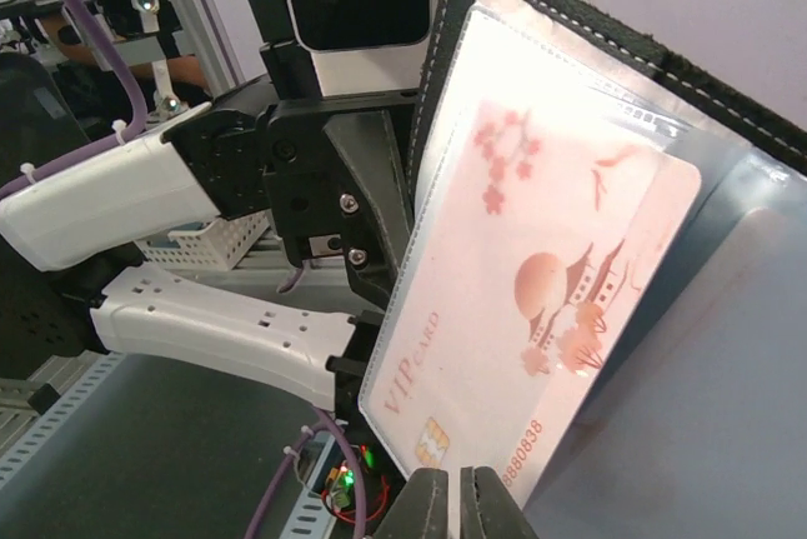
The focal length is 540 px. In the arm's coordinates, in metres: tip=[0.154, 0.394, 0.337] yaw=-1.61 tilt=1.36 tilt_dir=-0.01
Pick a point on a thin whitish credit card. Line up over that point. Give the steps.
Thin whitish credit card: at (549, 225)
Spot straight below the gripper: (461, 495)
Gap right in the picture: about 0.020 m
Gap up in the picture: about 0.030 m
Picture right, in the arm's axes = (cos(yaw), sin(yaw)) = (cos(-1.61), sin(-1.61)) = (-0.039, -0.999)
Picture up, in the arm's axes = (-sin(yaw), cos(yaw)) = (0.999, -0.039)
Move = gap right * picture right + gap up * picture up = 0.020 * (-0.039, -0.999) + 0.030 * (0.999, -0.039) = (0.029, -0.021) m
Target = tip + move = (0.154, 0.394) + (0.029, -0.021) = (0.183, 0.373) m
Length of the move = sqrt(0.029^2 + (-0.021)^2) = 0.036 m
Lined up already (within 0.02 m)? 0.036 >= 0.02, so no
